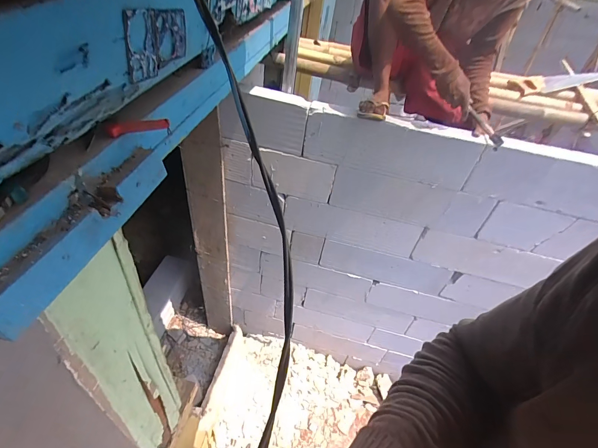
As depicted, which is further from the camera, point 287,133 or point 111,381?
point 287,133

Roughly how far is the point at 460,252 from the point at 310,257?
663 millimetres

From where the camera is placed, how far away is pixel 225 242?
1669 mm

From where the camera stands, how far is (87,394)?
0.581 metres

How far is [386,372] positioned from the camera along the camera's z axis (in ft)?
7.050

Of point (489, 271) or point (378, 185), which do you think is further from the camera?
point (489, 271)

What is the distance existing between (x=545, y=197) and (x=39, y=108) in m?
1.363

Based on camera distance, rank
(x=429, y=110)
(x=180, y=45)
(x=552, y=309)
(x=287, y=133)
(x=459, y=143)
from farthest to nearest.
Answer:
(x=429, y=110) > (x=287, y=133) > (x=459, y=143) > (x=180, y=45) > (x=552, y=309)

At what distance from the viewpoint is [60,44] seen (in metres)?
0.353

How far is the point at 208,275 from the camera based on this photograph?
6.210 ft

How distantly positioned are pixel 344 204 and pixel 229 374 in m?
1.290

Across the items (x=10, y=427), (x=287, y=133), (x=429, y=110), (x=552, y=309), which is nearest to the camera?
(x=552, y=309)

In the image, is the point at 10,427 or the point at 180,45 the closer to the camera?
the point at 10,427

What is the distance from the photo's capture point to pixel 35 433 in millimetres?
474

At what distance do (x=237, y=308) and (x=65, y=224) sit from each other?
69.10 inches

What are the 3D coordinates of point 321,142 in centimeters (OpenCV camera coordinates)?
(8.2, -29.6, 122.5)

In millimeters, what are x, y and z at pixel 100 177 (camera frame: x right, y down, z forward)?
(-288, -66, 471)

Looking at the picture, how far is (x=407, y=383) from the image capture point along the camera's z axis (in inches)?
12.75

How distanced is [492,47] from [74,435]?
61.59 inches

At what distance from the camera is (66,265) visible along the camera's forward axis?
0.398m

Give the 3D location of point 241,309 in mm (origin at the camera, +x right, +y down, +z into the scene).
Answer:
(-367, 551, 2072)

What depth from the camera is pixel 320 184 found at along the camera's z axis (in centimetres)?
133.9

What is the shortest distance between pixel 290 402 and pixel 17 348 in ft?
6.045
